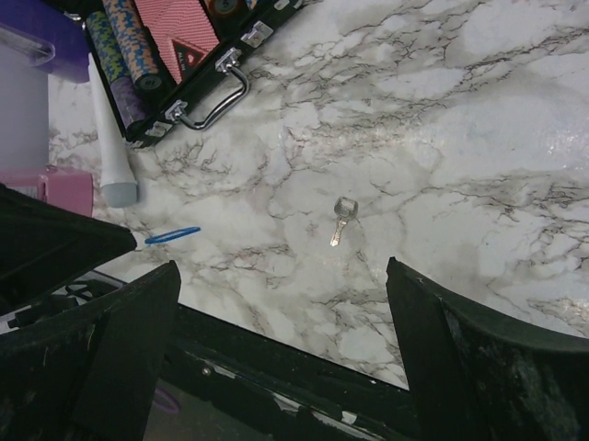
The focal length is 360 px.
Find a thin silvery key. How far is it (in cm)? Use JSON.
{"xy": [346, 207], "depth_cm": 36.9}
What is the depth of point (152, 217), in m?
0.527
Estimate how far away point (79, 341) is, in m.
0.081
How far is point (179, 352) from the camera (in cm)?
52.0
